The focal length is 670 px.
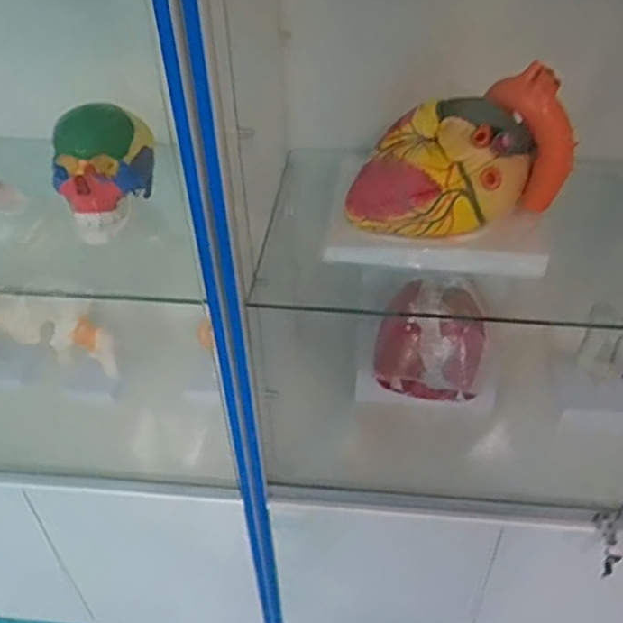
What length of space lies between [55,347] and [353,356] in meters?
0.535

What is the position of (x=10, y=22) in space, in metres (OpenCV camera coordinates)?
(-0.537, -0.517, 1.211)

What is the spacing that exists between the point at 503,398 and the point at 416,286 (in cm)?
33.0

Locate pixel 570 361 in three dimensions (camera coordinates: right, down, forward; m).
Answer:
(0.443, 0.086, 1.139)

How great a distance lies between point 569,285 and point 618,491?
0.478 metres

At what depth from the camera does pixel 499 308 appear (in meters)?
1.088

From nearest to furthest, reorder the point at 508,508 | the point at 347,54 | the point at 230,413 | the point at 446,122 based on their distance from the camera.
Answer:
the point at 446,122 → the point at 230,413 → the point at 508,508 → the point at 347,54

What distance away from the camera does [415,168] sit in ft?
2.672

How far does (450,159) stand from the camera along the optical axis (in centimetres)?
81.1

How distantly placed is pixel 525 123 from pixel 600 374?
1.762 ft

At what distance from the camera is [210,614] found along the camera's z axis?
4.785 feet

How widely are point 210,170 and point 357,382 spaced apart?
2.153 ft

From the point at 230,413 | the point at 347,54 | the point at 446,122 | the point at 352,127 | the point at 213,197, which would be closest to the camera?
the point at 213,197

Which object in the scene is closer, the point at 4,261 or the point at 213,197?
the point at 213,197

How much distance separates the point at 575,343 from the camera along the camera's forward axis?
1.107m

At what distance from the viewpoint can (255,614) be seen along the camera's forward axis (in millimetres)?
1446

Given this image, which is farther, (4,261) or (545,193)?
(4,261)

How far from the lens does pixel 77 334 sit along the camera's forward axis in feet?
3.969

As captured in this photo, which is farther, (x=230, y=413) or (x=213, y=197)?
(x=230, y=413)

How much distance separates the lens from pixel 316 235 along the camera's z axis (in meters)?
1.071

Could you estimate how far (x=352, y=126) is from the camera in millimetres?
1334

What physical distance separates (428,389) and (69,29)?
35.34 inches

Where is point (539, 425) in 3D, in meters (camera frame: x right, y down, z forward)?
(0.427, 0.212, 1.249)
